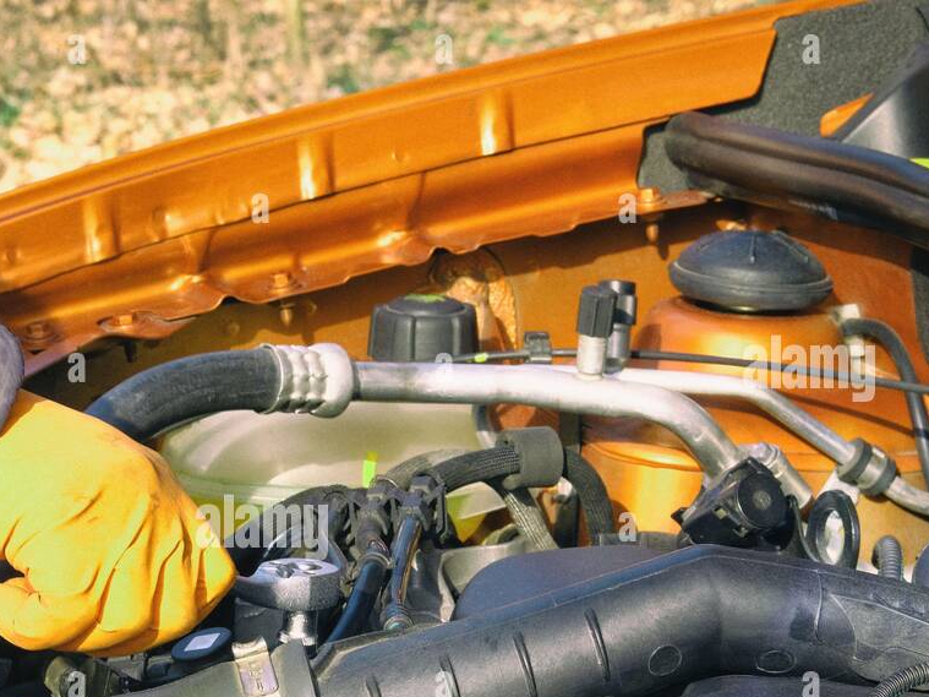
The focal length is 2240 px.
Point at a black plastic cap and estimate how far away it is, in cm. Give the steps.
Position in the image: (750, 273)
Opposite edges: (671, 265), (830, 279)
Size in pixels = √((830 − 671)² + (279 − 265)²) = 160 px
Actual size ≈ 8.7 cm
Depth = focal length × actual size / size in pixels = 2240 × 8.7 / 160 = 121.8 cm
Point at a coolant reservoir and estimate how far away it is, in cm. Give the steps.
Position in the image: (315, 455)
Opposite edges: (168, 461), (477, 445)
Size in pixels = √((477 − 168)² + (461 − 445)²) = 309 px
Actual size ≈ 17.1 cm
Depth = focal length × actual size / size in pixels = 2240 × 17.1 / 309 = 124.0 cm
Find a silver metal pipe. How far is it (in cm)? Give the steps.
Position in the image: (553, 397)
Opposite edges: (356, 365), (804, 489)
Size in pixels = √((804 − 356)² + (489 − 365)²) = 465 px
Actual size ≈ 23.8 cm
Depth = focal length × actual size / size in pixels = 2240 × 23.8 / 465 = 114.6 cm
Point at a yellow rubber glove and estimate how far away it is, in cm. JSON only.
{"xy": [85, 537], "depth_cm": 95.8}
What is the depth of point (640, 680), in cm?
93.7
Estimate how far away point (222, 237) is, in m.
1.286
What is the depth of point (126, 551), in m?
0.961
